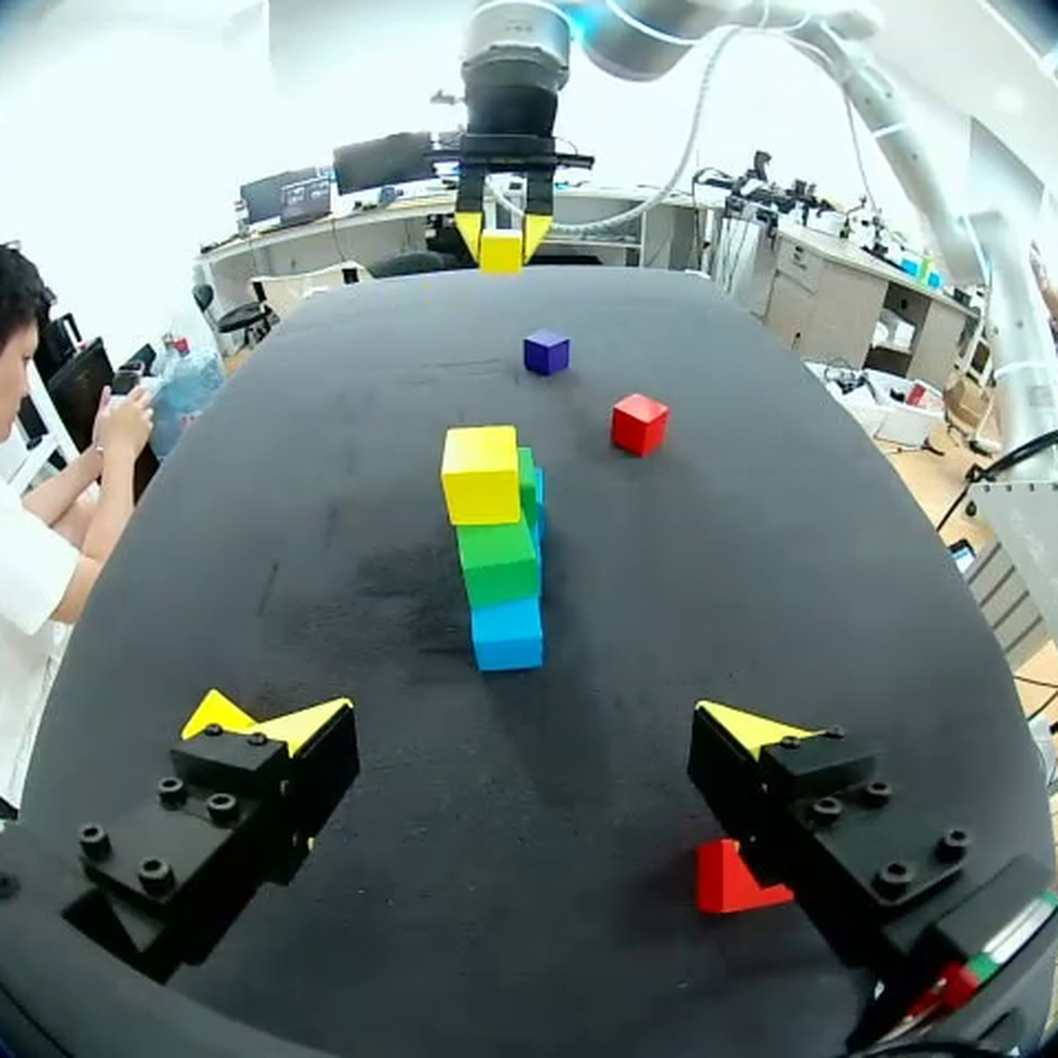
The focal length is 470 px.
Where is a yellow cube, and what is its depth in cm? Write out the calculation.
Position in the image: (483, 452)
Opposite edges: (478, 429), (483, 523)
Size in the image = sqrt((483 - 478)^2 + (523 - 429)^2) = 94 px
Real size: about 4.1 cm
Depth = focal length * real size / size in the image = 470 * 4.1 / 94 = 20.5 cm
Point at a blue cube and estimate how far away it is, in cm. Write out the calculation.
Position in the image: (508, 633)
Opposite edges: (472, 640), (540, 632)
Size in the image = sqrt((540 - 472)^2 + (640 - 632)^2) = 68 px
Real size: about 3.0 cm
Depth = focal length * real size / size in the image = 470 * 3.0 / 68 = 20.7 cm
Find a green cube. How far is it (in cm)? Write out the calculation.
Position in the image: (497, 552)
Opposite edges: (494, 524), (504, 601)
Size in the image = sqrt((504 - 494)^2 + (601 - 524)^2) = 78 px
Real size: about 3.4 cm
Depth = focal length * real size / size in the image = 470 * 3.4 / 78 = 20.5 cm
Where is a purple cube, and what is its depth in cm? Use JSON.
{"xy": [547, 347], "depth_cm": 38.7}
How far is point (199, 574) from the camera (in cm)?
26.1
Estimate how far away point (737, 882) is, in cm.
12.0
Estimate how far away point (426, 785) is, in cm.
18.1
